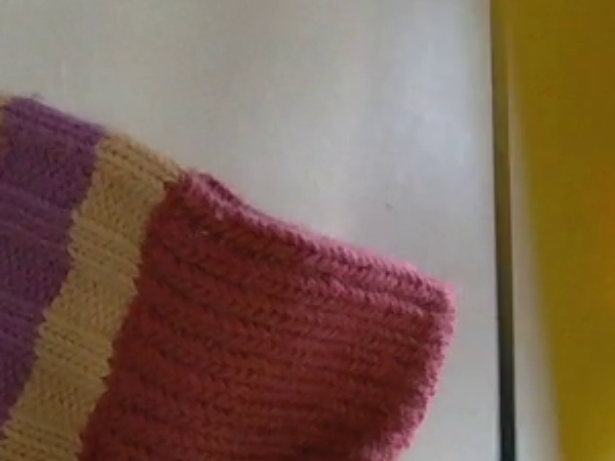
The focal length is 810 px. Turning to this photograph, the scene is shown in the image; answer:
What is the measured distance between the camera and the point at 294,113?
5.15 inches

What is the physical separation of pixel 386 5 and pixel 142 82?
0.048 m

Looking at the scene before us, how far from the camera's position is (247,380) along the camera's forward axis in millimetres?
95

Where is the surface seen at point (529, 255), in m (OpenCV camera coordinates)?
(0.040, 0.004, 0.146)

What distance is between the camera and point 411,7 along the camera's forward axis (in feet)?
0.480

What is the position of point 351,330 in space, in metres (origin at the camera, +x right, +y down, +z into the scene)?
(0.005, 0.012, 0.097)

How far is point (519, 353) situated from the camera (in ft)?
0.466

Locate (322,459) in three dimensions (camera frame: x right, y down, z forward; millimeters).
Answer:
(2, 28, 97)

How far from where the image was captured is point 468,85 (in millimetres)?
149

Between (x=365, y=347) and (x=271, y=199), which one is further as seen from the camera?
(x=271, y=199)

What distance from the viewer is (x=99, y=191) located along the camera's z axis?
0.327 feet

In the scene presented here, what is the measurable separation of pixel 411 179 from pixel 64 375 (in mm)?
68

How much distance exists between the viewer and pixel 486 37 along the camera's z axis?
0.502 ft

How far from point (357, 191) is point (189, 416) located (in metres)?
0.053

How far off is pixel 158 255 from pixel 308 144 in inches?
1.65

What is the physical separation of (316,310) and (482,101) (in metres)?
0.070

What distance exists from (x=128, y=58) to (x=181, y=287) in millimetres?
42

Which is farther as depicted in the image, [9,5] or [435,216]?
[435,216]

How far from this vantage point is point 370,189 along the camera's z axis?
0.134m

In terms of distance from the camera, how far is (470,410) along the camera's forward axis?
13.5cm

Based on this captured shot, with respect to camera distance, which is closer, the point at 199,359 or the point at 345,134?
the point at 199,359
